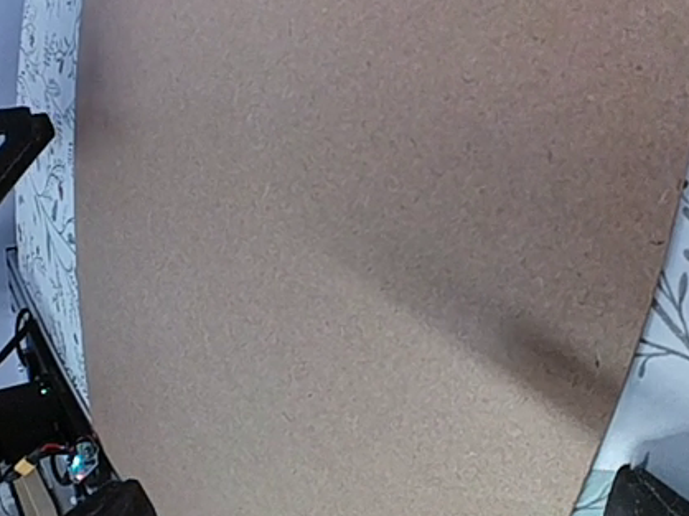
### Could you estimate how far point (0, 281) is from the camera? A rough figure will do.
0.57 m

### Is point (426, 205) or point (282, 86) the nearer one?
Point (426, 205)

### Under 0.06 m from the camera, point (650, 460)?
No

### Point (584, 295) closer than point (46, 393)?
Yes

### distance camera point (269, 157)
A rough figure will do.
0.16 m

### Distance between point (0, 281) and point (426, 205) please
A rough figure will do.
0.61 m

